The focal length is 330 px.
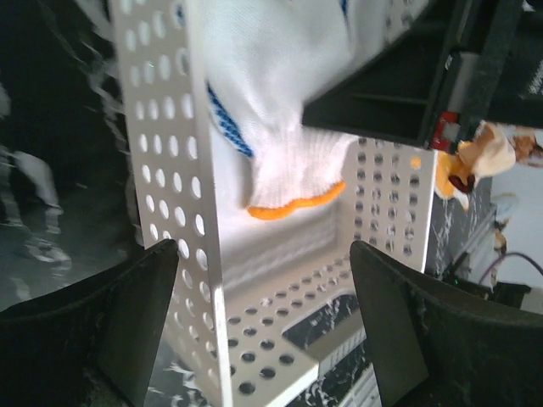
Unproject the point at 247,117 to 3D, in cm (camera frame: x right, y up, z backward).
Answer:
(-1.1, 5.3, -19.8)

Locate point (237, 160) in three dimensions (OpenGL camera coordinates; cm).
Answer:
(-1.8, 3.0, -21.7)

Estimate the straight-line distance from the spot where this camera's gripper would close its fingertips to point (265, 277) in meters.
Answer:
0.12

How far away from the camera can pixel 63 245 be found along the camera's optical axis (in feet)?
0.53

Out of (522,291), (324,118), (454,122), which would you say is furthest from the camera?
(522,291)

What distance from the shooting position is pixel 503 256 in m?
0.80

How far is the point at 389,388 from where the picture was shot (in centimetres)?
10.3

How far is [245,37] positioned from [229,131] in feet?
0.17

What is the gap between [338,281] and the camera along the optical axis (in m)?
0.28

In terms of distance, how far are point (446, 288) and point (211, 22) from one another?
163mm

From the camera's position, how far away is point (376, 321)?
11.4cm

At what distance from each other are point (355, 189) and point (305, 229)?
0.187 feet

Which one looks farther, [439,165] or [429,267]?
[429,267]

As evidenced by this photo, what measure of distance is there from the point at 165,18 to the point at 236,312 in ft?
0.60

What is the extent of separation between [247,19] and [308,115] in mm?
69

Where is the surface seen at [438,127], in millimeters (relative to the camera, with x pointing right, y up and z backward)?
(91, 41, -173)

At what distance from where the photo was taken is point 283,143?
0.22m

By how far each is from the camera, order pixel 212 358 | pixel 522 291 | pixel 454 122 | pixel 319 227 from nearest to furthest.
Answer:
pixel 212 358, pixel 454 122, pixel 319 227, pixel 522 291

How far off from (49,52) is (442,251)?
594mm

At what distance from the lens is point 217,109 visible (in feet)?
0.63

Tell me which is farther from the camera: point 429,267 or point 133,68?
point 429,267

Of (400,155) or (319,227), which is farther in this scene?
(319,227)

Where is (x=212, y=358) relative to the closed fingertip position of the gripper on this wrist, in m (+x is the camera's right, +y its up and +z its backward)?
(-0.023, -0.049, 0.002)

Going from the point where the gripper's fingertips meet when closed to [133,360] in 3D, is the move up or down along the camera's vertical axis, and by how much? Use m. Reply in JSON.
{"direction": "down", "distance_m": 0.029}

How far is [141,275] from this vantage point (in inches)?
4.21

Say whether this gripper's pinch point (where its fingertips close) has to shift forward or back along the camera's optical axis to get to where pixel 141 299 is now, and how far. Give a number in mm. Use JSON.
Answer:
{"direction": "back", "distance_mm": 42}

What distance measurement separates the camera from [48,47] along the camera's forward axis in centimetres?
14.4
